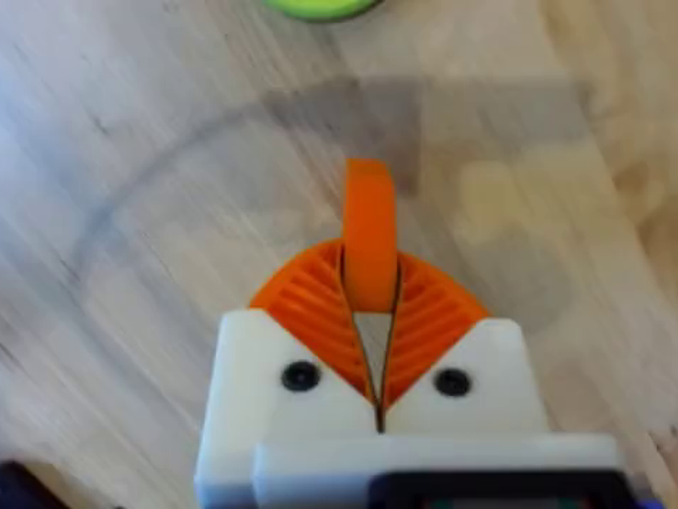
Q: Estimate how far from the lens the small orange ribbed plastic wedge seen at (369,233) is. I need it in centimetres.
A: about 18.5cm
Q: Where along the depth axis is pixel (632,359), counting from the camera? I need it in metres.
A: about 0.312m
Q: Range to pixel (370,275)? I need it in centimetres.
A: about 18.0cm
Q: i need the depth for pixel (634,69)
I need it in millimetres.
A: about 256mm
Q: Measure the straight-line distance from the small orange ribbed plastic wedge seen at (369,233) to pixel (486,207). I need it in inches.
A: about 4.7in
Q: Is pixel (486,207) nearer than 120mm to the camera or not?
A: no
